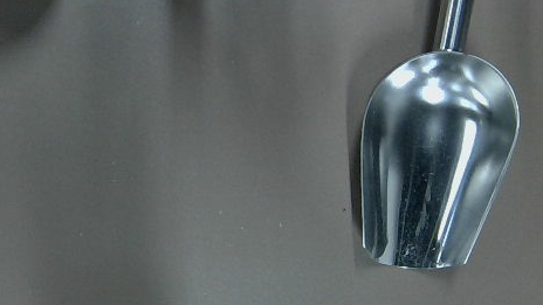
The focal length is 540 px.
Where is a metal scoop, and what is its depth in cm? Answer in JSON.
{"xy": [441, 116], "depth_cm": 34.2}
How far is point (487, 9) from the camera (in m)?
0.380
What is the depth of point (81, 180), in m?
0.380
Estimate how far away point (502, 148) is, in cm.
34.0
